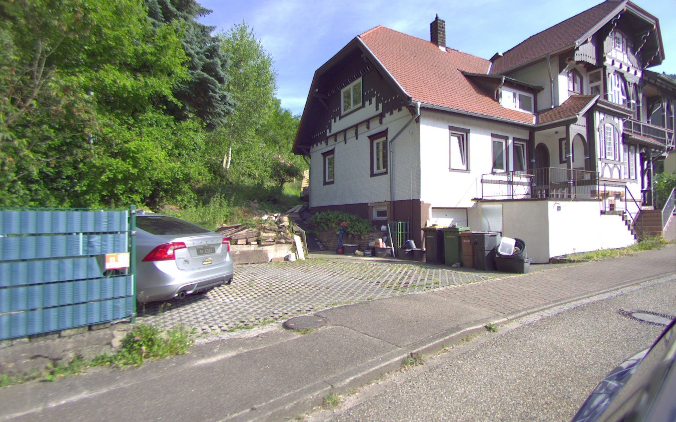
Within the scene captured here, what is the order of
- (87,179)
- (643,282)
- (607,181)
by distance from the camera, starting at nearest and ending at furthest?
1. (643,282)
2. (87,179)
3. (607,181)

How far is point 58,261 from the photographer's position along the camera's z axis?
9.81 feet

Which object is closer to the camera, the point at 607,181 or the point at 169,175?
the point at 169,175

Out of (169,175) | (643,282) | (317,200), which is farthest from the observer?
(317,200)

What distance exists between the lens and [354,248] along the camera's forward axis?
12.1 metres

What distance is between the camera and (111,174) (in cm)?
949

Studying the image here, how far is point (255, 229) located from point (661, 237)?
1454cm

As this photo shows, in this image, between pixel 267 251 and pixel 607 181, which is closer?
pixel 267 251

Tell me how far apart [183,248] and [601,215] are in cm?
1334

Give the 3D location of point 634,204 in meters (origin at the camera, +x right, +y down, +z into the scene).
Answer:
(13.41, -0.10, 15.54)

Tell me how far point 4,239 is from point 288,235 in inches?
346

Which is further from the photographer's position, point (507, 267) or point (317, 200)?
point (317, 200)

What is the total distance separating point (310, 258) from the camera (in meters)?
11.1

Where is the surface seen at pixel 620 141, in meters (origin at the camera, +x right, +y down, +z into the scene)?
(12.09, -2.65, 14.70)

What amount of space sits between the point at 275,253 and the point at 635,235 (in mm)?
13441

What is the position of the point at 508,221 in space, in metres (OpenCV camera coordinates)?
(5.91, 0.47, 11.79)

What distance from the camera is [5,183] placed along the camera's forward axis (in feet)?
27.6

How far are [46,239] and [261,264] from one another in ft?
22.9

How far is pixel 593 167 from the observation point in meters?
13.8

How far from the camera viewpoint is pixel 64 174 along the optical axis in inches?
393

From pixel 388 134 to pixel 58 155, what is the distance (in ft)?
33.5

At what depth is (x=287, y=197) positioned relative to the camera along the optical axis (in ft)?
69.1

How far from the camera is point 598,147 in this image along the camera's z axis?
1375 centimetres
